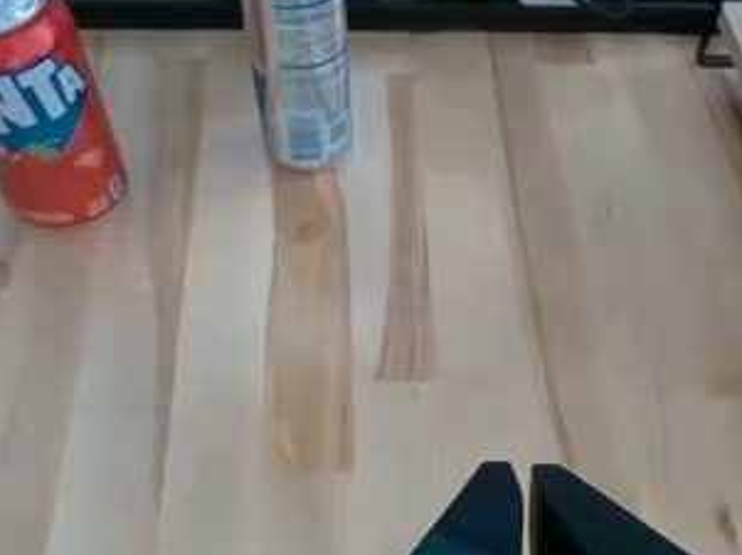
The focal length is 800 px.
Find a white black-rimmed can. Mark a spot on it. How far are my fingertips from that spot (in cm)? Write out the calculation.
Where the fingertips would meet: pixel (540, 503), depth ≈ 10.9 cm
White black-rimmed can: pixel (301, 77), depth ≈ 41.6 cm
Forward = object depth - fingertip depth = 41.6 - 10.9 = 30.7 cm
Right of the fingertips ≈ -9.4 cm
Down from the fingertips ≈ -16.9 cm
Distance = √(forward² + right² + down²) = √(30.7² + (-9.4)² + (-16.9)²) = 36.3 cm
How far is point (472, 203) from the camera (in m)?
0.471
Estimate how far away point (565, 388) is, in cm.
40.8
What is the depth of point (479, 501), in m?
0.091
